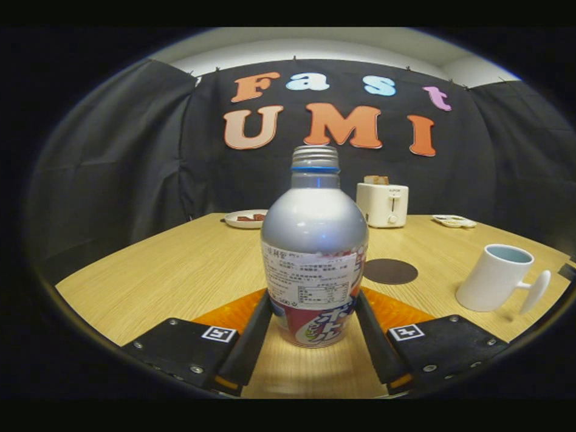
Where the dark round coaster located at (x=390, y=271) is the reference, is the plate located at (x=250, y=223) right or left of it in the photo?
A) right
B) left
B
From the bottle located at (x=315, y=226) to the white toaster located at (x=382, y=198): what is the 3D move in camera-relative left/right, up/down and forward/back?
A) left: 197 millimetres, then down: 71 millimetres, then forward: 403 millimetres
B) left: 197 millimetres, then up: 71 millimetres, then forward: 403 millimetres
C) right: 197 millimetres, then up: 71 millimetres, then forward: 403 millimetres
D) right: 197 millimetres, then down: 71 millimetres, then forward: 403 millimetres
C
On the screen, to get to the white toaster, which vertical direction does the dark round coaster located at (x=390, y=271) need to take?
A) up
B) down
A
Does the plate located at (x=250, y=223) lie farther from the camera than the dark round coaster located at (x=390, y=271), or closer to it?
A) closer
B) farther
B
